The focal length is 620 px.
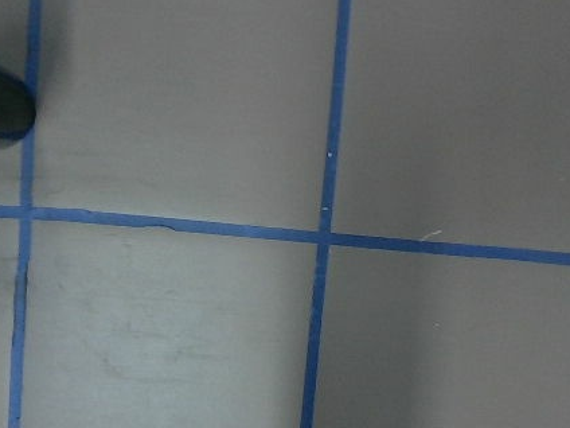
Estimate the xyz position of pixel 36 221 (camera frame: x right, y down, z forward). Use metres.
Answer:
(-0.200, 0.006, 0.496)

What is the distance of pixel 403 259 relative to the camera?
0.507 meters

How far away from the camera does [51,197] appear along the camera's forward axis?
1.626 feet

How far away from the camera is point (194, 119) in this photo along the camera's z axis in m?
0.498

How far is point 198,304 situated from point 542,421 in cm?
30.1

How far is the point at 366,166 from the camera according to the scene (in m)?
0.504

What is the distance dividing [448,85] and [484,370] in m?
0.233

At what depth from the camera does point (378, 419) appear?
51.0 cm

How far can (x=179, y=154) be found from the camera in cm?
49.8

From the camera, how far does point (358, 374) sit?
50.9 centimetres

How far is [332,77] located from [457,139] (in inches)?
4.38

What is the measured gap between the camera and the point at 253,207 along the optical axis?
502 millimetres

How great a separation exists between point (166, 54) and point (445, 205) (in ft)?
0.828

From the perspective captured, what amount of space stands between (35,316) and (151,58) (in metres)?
0.228

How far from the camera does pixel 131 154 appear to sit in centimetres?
49.7

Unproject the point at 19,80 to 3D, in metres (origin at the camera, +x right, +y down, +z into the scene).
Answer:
(-0.207, -0.104, 0.486)

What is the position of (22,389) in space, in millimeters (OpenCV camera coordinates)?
(-216, 144, 499)

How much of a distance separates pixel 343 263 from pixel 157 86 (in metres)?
0.204
